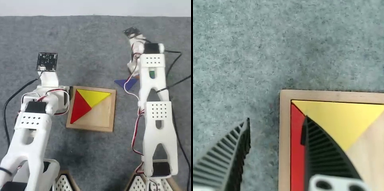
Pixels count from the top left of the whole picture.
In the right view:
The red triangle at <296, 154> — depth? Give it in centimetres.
16.7 centimetres
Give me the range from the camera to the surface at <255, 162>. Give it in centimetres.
16.6 centimetres
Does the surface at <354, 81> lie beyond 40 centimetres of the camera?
nope
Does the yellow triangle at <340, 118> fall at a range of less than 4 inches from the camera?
nope
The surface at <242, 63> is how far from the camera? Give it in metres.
0.186 metres
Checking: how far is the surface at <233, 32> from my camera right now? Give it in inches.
7.6 inches
